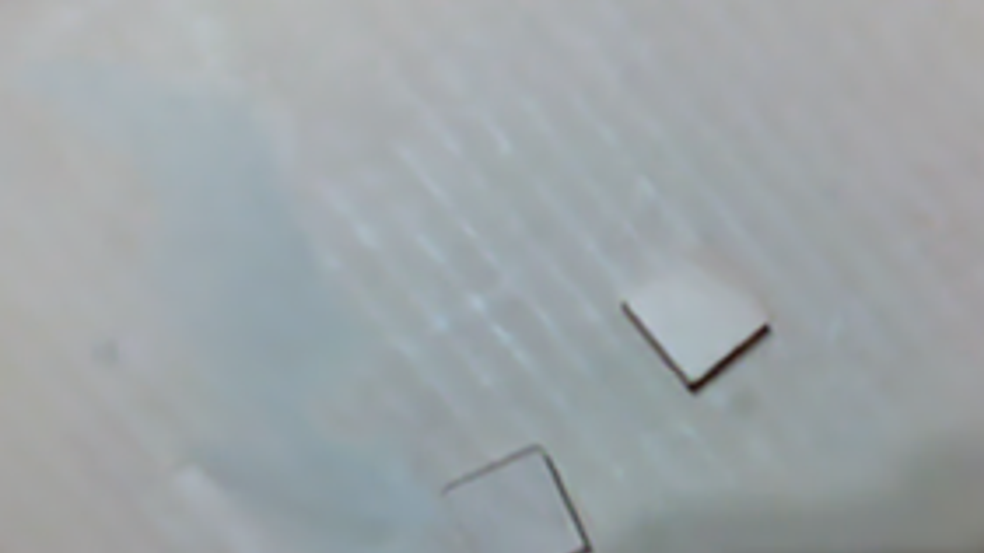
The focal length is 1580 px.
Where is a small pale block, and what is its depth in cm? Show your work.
Location: (506, 498)
Opposite edges: (470, 540), (565, 496)
Span in pixels = √((565 - 470)² + (540 - 496)²) = 105 px
Physical span ≈ 2.0 cm
Depth = focal length · physical span / span in pixels = 1580 · 2.0 / 105 = 30.1 cm
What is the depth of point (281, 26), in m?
0.298
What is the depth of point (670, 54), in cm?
30.3
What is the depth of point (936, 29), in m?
0.306
